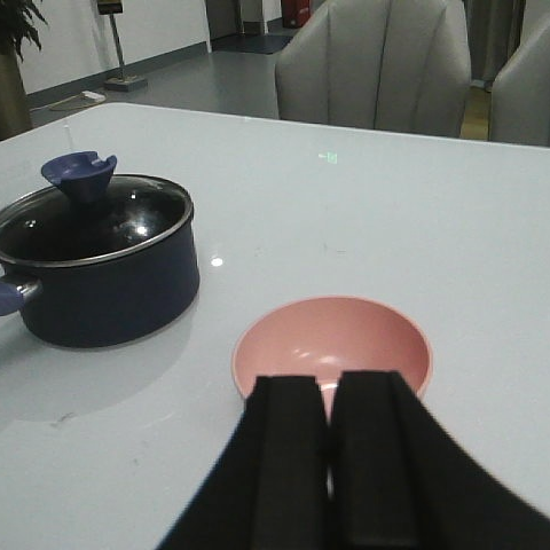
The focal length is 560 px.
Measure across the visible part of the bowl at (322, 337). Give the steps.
Actual span ≈ 13.1 cm
Edge pixels: (233, 370), (424, 336)
Apparent span = √((424 - 233)² + (370 - 336)²) = 194 px
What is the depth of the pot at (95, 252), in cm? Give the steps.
Actual span ≈ 16.5 cm
Edge pixels: (58, 343), (114, 156)
Apparent span = √((114 - 58)² + (343 - 156)²) = 195 px
Distance = focal length · actual span / apparent span = 560 · 16.5 / 195 = 47.4 cm
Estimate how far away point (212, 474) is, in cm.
8.1
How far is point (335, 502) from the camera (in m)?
0.08
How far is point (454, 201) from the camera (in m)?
0.71
